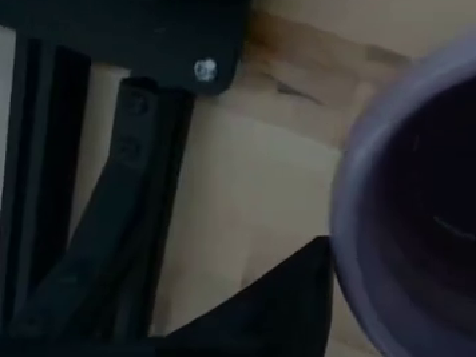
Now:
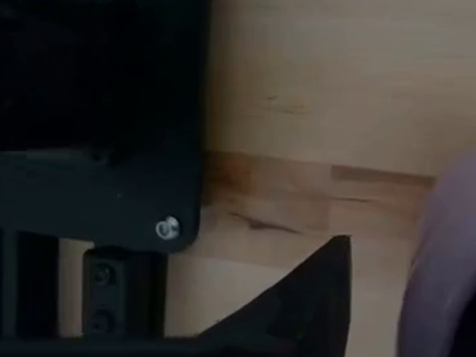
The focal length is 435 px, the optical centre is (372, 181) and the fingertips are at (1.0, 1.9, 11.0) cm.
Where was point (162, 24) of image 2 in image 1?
out of view
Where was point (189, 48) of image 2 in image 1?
out of view
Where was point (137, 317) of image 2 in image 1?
[159, 152]
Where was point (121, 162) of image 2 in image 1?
out of view
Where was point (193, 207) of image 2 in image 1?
[232, 56]
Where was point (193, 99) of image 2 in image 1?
out of view
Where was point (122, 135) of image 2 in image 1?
out of view
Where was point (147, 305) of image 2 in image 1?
[170, 143]
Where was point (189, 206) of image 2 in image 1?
[228, 53]
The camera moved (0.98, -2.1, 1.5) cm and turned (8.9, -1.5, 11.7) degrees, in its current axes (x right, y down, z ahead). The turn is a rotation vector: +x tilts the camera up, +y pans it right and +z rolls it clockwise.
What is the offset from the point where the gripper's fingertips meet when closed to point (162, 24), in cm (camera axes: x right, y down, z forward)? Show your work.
Same point in image 1: out of view, so can't triangulate
Estimated depth ≈ 15.2 cm
Right of the camera = (x − centre x) × depth ÷ focal length = (162 − 372) × 15.2 ÷ 435 = -7.3 cm
Down from the camera = (y − centre y) × depth ÷ focal length = (24 − 181) × 15.2 ÷ 435 = -5.5 cm
From the fingertips = (right, down, depth) − fingertips = (-7.3, -5.5, 15.2) − (1.0, 1.9, 11.0) = (-8.3, -7.4, 4.2) cm
Would closing now pinch that exact spot? no
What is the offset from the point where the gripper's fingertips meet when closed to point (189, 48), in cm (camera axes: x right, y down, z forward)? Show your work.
Same point in image 1: out of view, so can't triangulate
Estimated depth ≈ 15.2 cm
Right of the camera = (x − centre x) × depth ÷ focal length = (189 − 372) × 15.2 ÷ 435 = -6.4 cm
Down from the camera = (y − centre y) × depth ÷ focal length = (48 − 181) × 15.2 ÷ 435 = -4.6 cm
From the fingertips = (right, down, depth) − fingertips = (-6.4, -4.6, 15.2) − (1.0, 1.9, 11.0) = (-7.4, -6.5, 4.2) cm
Would closing now pinch that exact spot? no
